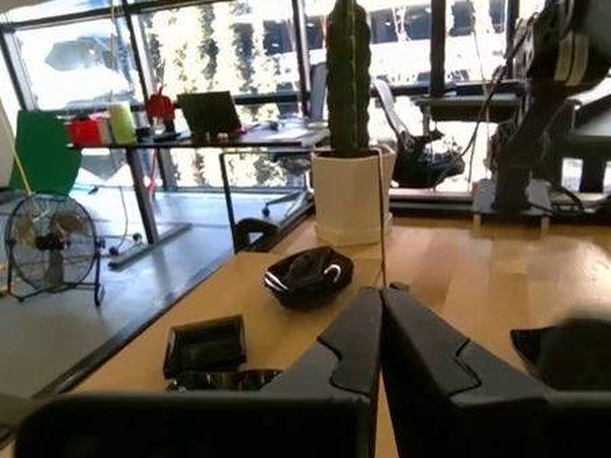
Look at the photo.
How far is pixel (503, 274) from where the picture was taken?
0.56 metres.

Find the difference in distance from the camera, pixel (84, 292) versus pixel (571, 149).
1.58 metres.

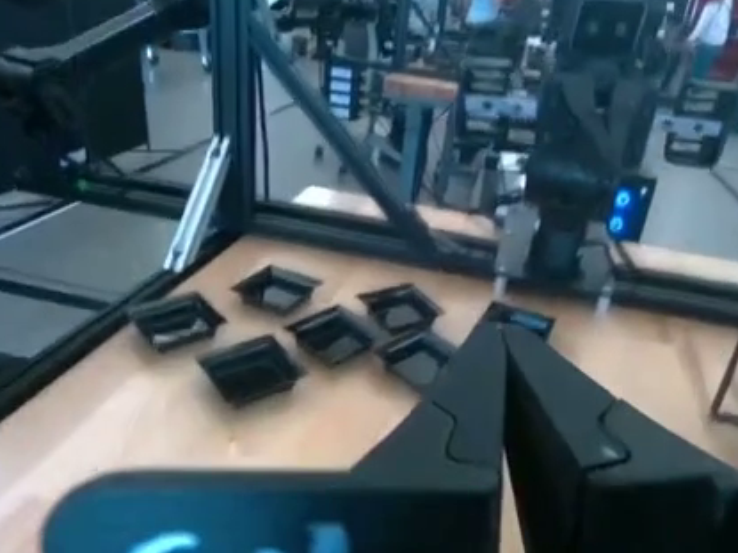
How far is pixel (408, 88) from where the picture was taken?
1.69 metres.

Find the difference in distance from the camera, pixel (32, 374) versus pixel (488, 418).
0.36 metres.

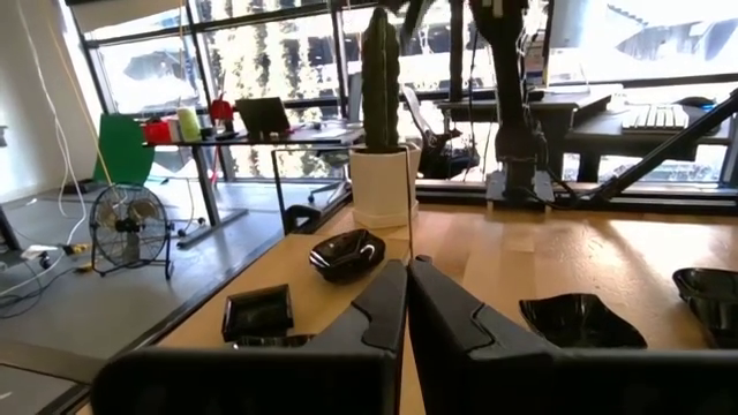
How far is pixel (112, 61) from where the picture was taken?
3.89 metres.

